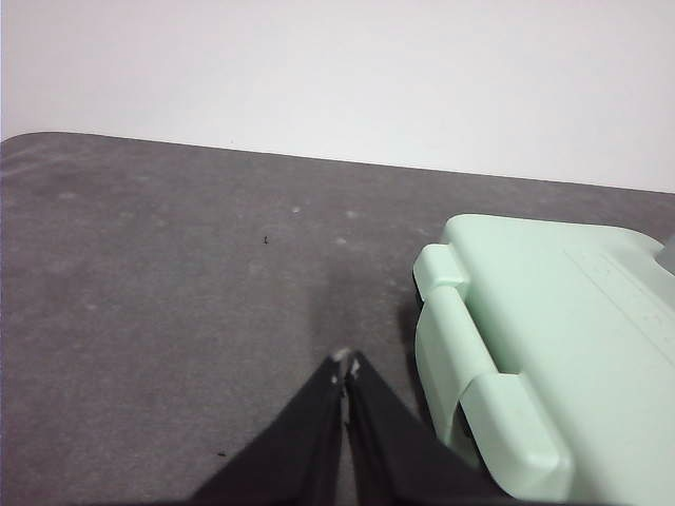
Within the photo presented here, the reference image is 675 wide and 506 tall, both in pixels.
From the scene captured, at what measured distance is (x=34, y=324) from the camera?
1.043 feet

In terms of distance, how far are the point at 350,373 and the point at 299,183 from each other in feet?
1.671

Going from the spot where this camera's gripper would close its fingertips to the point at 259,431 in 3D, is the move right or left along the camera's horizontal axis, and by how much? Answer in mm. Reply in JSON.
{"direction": "left", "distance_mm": 48}

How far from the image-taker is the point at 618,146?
2.428 feet

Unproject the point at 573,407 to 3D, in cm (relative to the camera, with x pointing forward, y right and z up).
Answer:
(19.0, 9.0, -6.1)

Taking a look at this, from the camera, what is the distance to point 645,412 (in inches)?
7.48

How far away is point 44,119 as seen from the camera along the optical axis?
0.651 m

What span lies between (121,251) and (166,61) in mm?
333

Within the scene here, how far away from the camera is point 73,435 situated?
250 mm

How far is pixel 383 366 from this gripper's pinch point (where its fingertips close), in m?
0.202

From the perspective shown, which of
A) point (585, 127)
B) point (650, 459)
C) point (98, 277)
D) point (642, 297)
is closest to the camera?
point (650, 459)

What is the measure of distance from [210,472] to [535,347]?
17.1cm

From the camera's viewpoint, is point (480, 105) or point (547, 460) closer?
point (547, 460)

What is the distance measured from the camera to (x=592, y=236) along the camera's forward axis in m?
0.344

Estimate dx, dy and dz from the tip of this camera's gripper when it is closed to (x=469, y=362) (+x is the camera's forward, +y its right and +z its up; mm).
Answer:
(96, 59, -25)

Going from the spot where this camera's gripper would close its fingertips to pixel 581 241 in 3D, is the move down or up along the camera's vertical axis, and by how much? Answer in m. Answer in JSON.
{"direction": "up", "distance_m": 0.035}

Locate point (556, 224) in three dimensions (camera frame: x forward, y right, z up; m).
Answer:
(0.356, 0.156, 0.022)

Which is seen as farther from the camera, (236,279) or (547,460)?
(236,279)

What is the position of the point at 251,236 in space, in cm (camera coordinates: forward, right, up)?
(46.5, -9.1, 1.6)

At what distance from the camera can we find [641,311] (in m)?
0.259

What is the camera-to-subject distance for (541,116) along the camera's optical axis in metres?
0.706

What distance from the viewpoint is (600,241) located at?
1.108ft

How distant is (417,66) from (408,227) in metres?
0.258

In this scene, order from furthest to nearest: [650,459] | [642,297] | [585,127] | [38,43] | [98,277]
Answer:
[585,127]
[38,43]
[98,277]
[642,297]
[650,459]

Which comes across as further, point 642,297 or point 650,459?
point 642,297

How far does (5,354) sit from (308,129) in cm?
48.8

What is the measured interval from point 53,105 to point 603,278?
68.5 centimetres
